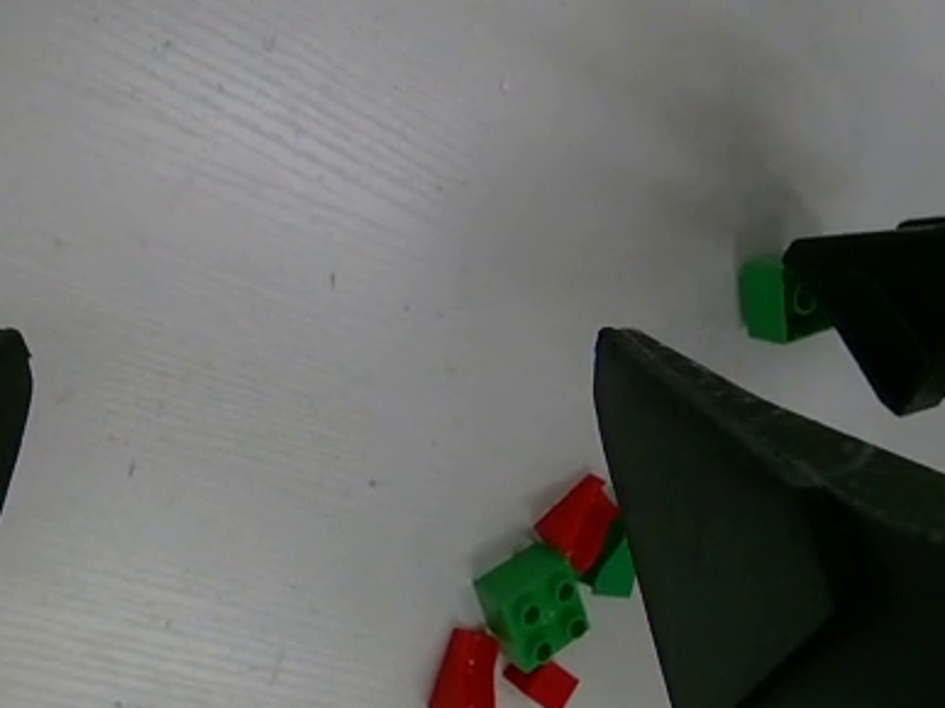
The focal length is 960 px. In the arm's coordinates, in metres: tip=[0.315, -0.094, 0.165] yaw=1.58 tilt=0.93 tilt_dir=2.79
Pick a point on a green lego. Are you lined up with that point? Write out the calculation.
Green lego: at (533, 604)
Spot straight below the gripper: (106, 281)
Gap right in the picture ≈ 0.145 m
Gap up in the picture ≈ -0.118 m
Picture right, in the arm's axes = (cos(yaw), sin(yaw)) = (cos(1.58), sin(1.58)) = (-0.009, 1.000)
Picture up, in the arm's axes = (-sin(yaw), cos(yaw)) = (-1.000, -0.009)
Move = gap right × picture right + gap up × picture up = 0.145 × (-0.009, 1.000) + (-0.118) × (-1.000, -0.009) = (0.117, 0.146) m
New position = tip + move = (0.315, -0.094) + (0.117, 0.146) = (0.432, 0.052) m
Length of the move = √(0.117² + 0.146²) = 0.187 m
Lined up (within 0.02 m)? 0.187 ≥ 0.02, so no
